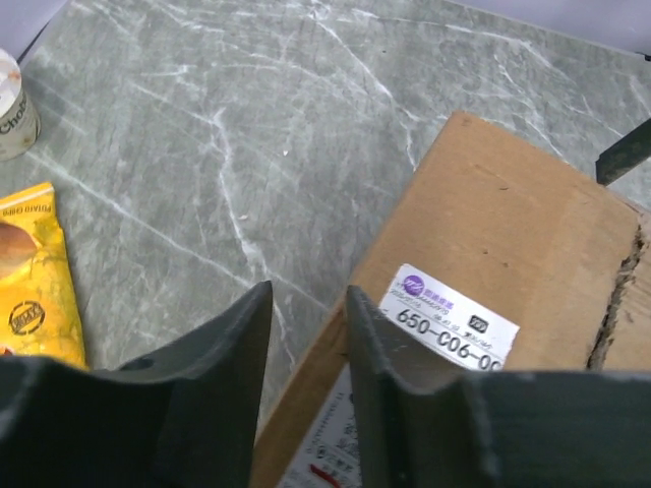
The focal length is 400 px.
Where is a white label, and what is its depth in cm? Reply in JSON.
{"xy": [448, 329], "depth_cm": 14.9}
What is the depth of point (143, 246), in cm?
34.0
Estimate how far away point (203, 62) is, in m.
0.409
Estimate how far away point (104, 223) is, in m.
0.343
